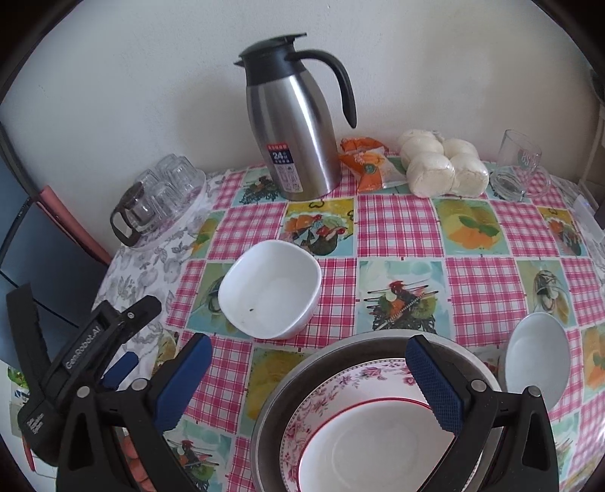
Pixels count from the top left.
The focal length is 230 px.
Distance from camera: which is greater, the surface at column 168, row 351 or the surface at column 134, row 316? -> the surface at column 168, row 351
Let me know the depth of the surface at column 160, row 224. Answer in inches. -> 17.7 in
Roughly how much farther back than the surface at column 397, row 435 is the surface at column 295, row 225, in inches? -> 8.0 in
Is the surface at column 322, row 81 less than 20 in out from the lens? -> yes
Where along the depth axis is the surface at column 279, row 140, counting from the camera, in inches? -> 11.9 in
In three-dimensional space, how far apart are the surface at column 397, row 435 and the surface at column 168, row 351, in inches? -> 12.9 in
